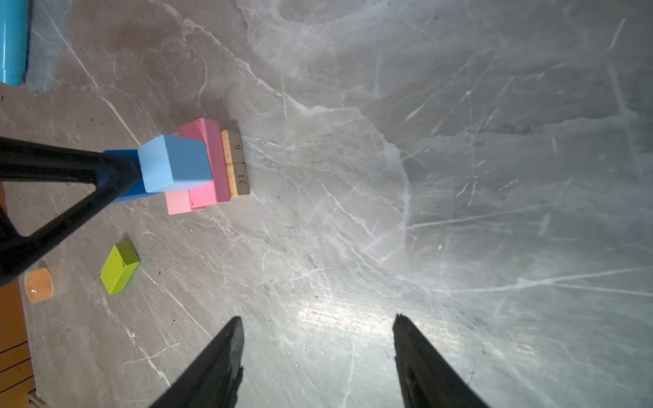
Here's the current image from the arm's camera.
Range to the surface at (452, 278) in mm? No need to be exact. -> 136
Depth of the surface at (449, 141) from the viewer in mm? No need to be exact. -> 131
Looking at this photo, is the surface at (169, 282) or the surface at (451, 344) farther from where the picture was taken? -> surface at (169, 282)
